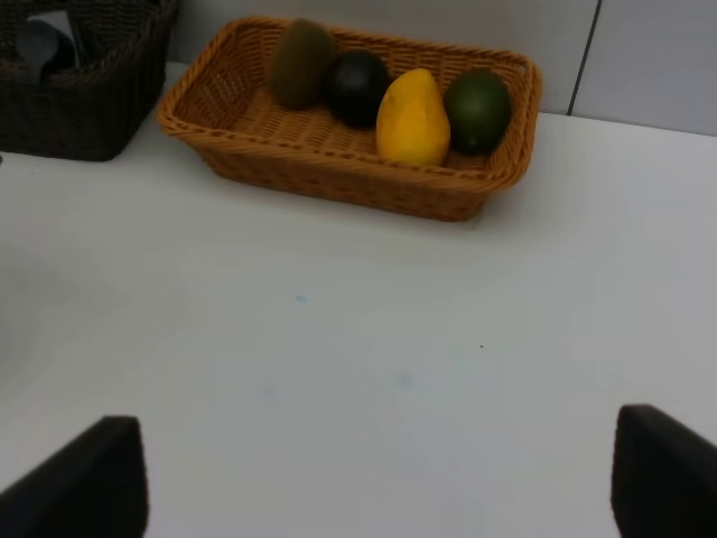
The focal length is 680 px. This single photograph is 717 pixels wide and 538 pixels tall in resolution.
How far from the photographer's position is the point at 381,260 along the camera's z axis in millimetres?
543

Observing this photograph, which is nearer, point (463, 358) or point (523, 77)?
point (463, 358)

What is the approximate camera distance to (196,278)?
1.724ft

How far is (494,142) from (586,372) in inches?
8.63

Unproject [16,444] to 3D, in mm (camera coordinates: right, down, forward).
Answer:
(-211, 106, 422)

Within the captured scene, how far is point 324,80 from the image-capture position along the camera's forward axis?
62.9 cm

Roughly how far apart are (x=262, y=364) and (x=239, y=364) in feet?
0.053

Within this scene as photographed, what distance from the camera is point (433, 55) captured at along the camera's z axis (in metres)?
0.647

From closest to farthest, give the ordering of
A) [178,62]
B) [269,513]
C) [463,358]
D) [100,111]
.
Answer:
1. [269,513]
2. [463,358]
3. [100,111]
4. [178,62]

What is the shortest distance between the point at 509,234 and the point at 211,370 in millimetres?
265

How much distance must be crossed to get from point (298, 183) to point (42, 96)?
21.3cm

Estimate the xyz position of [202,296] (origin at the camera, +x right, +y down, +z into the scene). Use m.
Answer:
(-0.119, 0.019, 0.512)

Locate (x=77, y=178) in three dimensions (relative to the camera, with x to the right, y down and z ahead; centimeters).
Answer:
(-24.8, -8.1, 60.2)

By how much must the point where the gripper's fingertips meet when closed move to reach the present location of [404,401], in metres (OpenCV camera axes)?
(0.027, 0.057, 0.333)

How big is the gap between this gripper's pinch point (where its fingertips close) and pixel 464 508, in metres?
0.310

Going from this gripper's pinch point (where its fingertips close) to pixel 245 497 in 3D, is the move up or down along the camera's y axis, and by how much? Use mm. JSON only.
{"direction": "down", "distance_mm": 104}

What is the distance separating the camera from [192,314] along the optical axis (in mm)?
500

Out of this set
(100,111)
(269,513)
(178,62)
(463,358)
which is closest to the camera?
(269,513)

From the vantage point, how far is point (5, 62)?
1.763 feet

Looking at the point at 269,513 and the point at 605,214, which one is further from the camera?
the point at 605,214

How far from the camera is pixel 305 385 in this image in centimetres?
46.1

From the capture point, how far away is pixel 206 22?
0.701m

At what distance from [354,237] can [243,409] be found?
179mm

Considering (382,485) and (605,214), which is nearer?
(382,485)

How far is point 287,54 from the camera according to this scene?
2.050 feet

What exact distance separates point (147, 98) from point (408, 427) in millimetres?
406

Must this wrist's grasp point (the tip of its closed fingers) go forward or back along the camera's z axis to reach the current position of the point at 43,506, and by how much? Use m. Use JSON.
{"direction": "back", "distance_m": 0.023}
